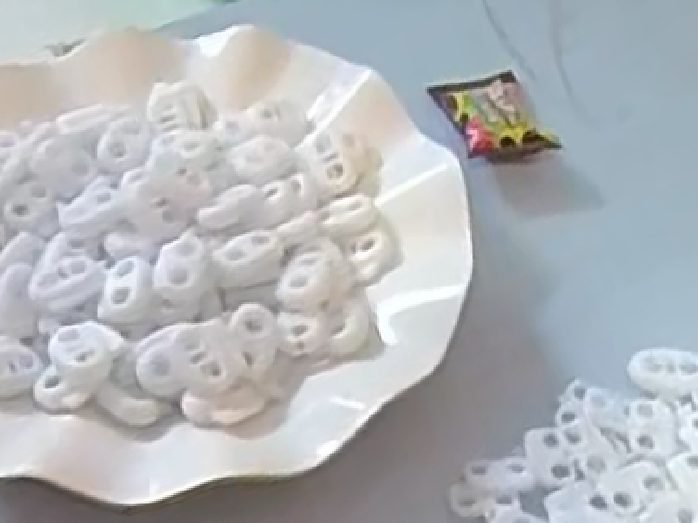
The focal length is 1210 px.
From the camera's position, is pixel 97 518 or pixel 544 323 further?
pixel 544 323

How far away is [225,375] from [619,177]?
17.0 centimetres

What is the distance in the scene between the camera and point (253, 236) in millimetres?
362

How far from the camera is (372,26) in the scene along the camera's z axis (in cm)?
47.0

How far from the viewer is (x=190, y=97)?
41.0 centimetres

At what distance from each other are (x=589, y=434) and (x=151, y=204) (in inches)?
5.69

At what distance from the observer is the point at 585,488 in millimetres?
337

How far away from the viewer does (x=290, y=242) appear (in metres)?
0.365

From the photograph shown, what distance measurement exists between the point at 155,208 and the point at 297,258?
0.154ft

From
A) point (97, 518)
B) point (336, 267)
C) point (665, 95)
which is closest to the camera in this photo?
point (97, 518)

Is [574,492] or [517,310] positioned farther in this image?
[517,310]

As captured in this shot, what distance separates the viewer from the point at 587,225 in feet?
1.339

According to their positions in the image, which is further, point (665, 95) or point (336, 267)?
point (665, 95)

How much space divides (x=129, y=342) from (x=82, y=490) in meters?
0.048

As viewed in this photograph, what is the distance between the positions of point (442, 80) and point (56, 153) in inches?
5.77

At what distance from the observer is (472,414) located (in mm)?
353

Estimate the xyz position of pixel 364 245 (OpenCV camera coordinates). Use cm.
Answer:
(0.5, -0.5, 37.4)

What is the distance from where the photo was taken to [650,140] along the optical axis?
1.448 ft

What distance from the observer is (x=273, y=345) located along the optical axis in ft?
1.128

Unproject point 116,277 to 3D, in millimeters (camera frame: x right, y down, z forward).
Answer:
(-69, 5, 352)

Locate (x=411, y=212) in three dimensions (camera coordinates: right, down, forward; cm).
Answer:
(1.9, -1.6, 38.8)

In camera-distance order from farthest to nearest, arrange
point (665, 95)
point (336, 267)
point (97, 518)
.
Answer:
point (665, 95), point (336, 267), point (97, 518)

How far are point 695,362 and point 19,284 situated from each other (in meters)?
0.199
